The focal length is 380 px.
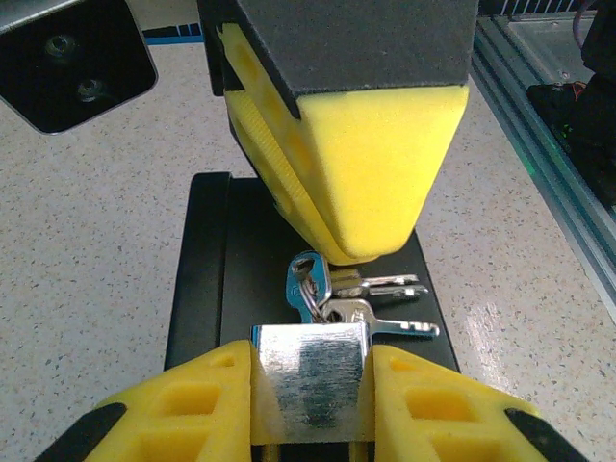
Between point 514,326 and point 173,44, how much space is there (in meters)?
0.603

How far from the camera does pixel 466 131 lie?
0.444 metres

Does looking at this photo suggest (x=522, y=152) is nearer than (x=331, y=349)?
No

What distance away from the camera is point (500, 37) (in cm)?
58.1

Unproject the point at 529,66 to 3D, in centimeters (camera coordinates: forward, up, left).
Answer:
(52.7, 23.3, -31.6)

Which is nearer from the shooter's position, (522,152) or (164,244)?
(164,244)

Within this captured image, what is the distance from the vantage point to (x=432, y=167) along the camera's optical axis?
0.078 meters

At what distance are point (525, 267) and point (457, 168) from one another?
0.129m

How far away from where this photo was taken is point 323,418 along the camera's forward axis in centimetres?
8.1

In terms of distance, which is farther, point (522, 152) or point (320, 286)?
point (522, 152)

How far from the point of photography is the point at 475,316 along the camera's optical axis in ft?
0.994

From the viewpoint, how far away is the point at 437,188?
1.279ft

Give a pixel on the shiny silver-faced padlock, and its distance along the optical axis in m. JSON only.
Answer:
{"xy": [310, 378], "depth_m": 0.084}

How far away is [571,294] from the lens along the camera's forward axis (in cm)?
31.3

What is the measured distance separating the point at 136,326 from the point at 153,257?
67 mm

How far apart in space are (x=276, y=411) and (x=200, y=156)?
0.384m

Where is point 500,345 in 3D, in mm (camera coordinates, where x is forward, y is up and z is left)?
(288, -89, -149)

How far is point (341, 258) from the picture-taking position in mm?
102
